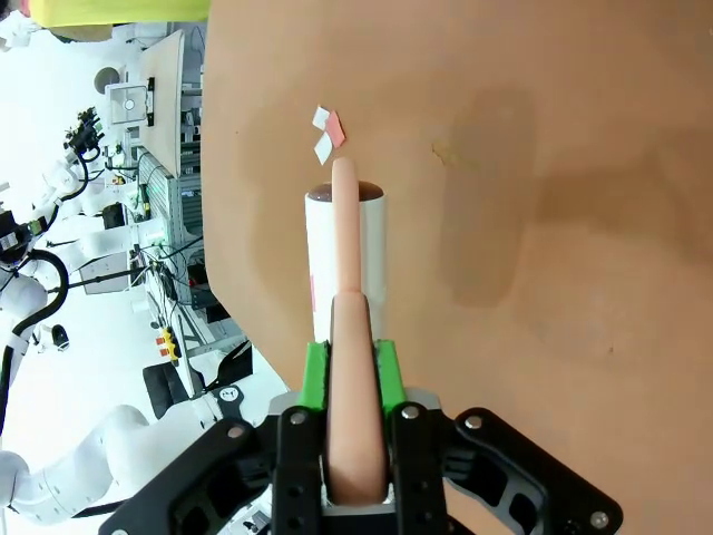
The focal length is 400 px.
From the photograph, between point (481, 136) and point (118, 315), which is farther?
point (118, 315)

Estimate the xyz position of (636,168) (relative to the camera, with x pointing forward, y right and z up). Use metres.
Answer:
(0.164, 0.140, 0.053)

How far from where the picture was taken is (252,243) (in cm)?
56.9

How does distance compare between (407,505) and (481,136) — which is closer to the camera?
(407,505)

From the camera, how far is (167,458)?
61.6 cm

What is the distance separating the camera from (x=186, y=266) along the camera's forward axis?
65.08 inches

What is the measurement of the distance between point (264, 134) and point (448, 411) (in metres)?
0.385

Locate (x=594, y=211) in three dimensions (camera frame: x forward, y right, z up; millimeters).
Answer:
(189, 126, 34)

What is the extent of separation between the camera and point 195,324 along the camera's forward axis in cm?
197.0

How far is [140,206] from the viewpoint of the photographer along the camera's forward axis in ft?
6.881

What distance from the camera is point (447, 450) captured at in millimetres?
105

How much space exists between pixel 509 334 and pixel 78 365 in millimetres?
3699

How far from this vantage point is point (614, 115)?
16.7cm

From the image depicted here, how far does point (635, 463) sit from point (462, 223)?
19.2 centimetres

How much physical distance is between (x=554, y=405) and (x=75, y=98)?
15.366 feet

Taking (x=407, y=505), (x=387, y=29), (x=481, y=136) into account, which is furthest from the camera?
(x=387, y=29)

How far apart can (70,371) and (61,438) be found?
59.8 cm

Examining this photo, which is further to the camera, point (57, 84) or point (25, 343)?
point (57, 84)

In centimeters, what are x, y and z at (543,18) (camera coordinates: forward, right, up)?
(18.3, 10.7, 14.8)

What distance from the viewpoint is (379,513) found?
0.256 ft

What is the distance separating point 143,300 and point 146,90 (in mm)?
1626

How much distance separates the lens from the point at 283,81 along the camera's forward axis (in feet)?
1.391

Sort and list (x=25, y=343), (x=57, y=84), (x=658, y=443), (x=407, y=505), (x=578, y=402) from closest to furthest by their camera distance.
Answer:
1. (x=407, y=505)
2. (x=658, y=443)
3. (x=578, y=402)
4. (x=25, y=343)
5. (x=57, y=84)
